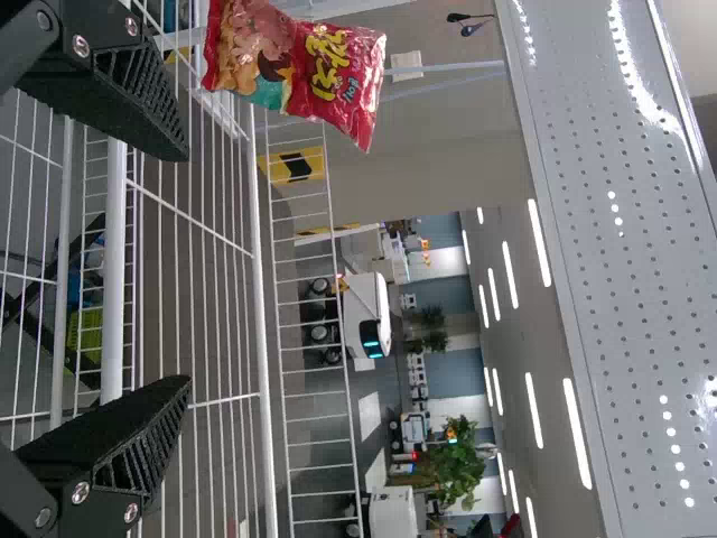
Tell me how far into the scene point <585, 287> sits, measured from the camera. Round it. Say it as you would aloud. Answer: forty-eight centimetres
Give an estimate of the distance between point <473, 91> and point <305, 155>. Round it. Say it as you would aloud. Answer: sixty-eight centimetres
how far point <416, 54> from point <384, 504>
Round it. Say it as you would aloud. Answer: four hundred ten centimetres
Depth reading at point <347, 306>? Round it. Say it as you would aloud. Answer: four hundred fourteen centimetres
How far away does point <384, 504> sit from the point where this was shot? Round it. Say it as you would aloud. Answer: four hundred thirty-one centimetres
